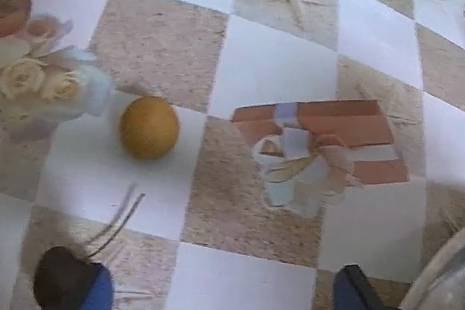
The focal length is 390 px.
If the photo were rotated 180 degrees, which side would the brown kiwi end up on, left or right?
Answer:
right
If one sentence says the brown kiwi is not left of centre and another says the brown kiwi is not right of centre, which sentence is wrong, the first or the second?
Answer:
the first
